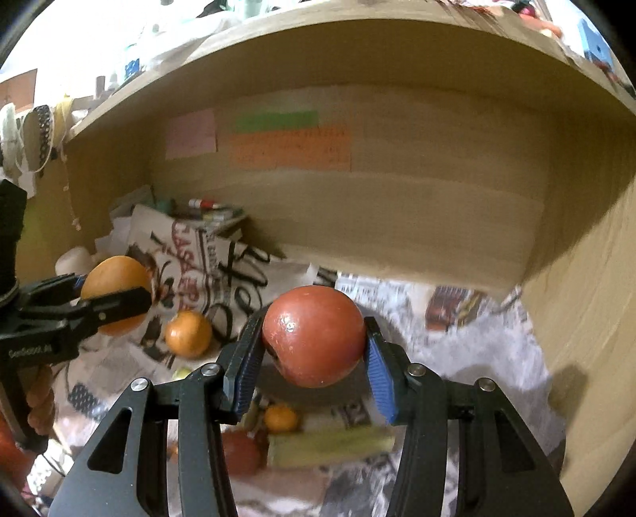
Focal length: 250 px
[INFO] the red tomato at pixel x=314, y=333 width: 1.5 inches
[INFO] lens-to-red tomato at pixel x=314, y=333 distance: 3.5 inches
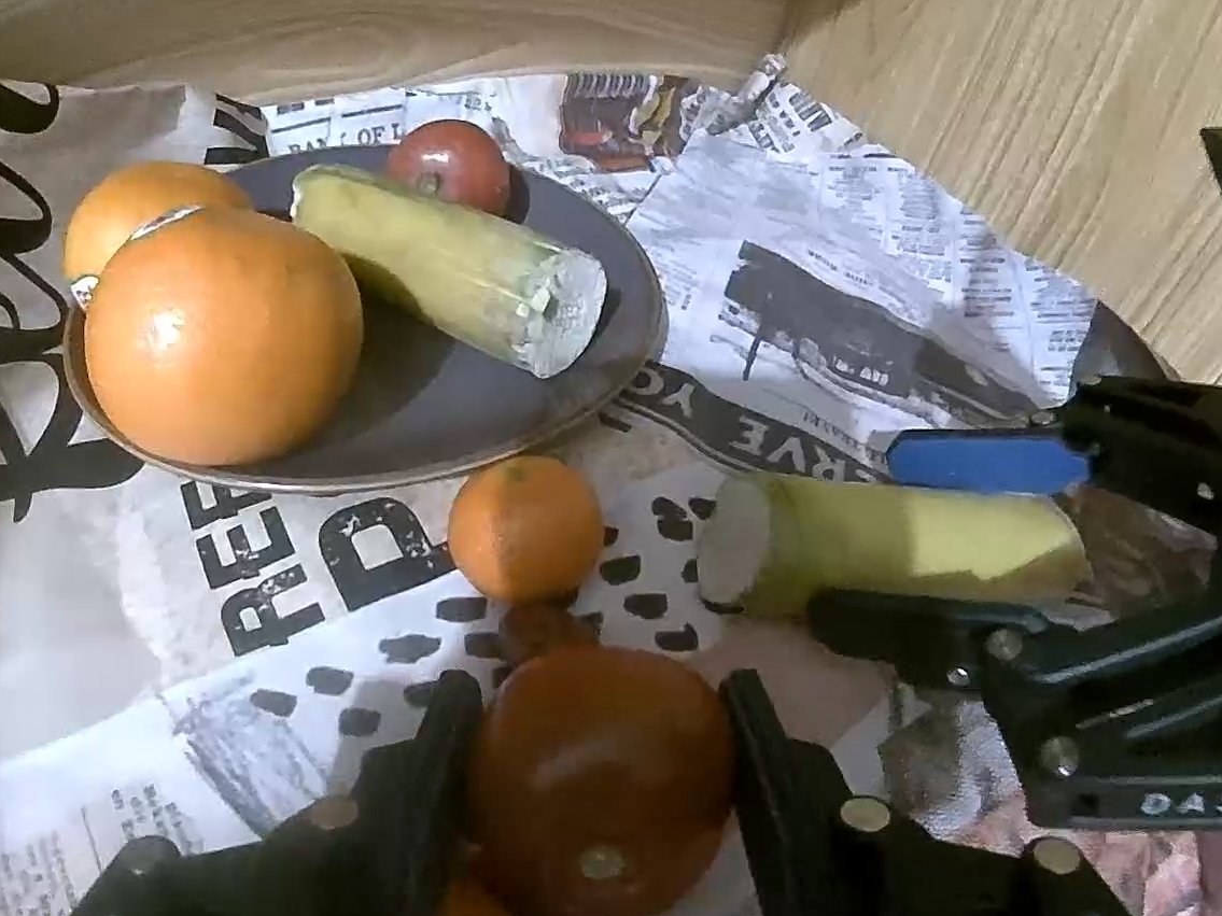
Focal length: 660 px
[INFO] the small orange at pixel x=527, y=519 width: 1.3 inches
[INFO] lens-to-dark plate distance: 6.7 inches
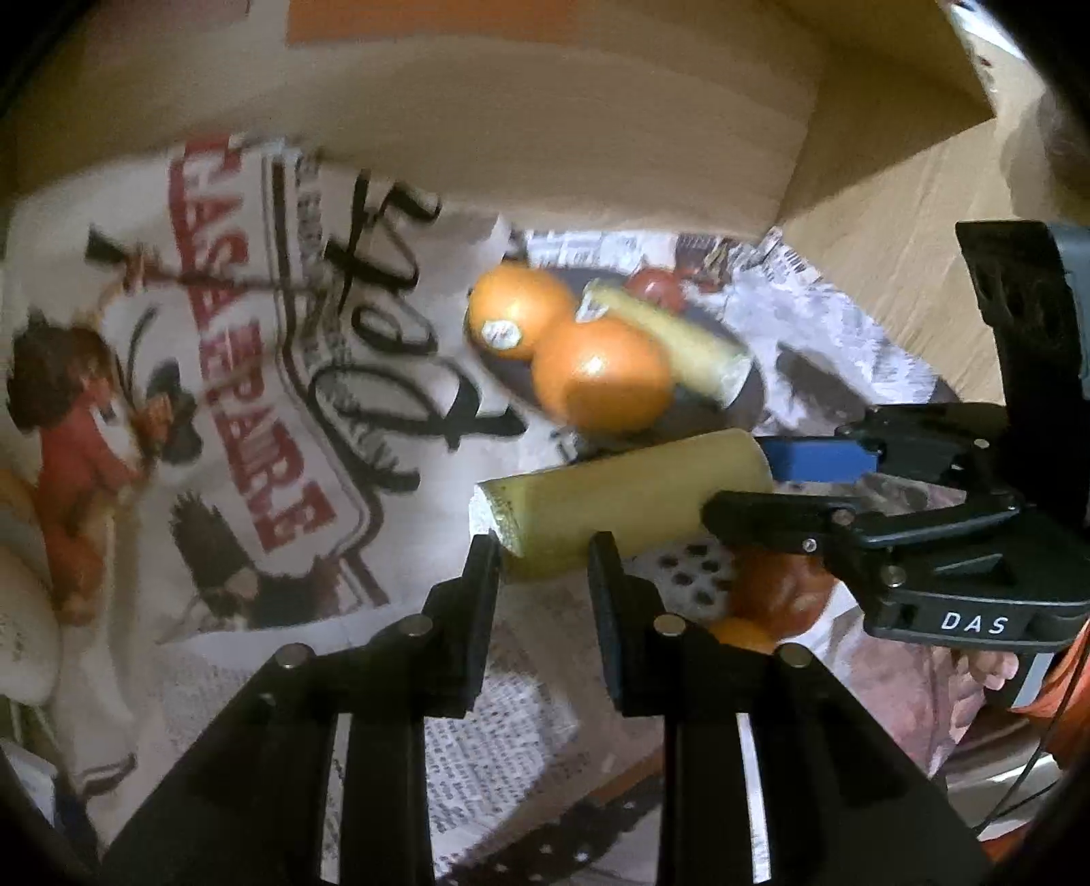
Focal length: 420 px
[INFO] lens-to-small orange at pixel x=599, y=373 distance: 6.5 inches
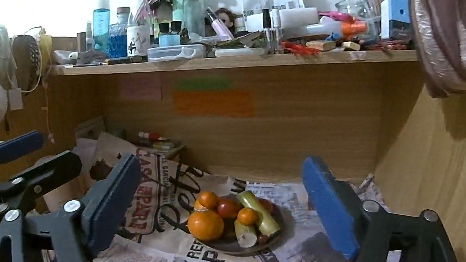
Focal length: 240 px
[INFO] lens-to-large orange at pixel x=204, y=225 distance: 14.4 inches
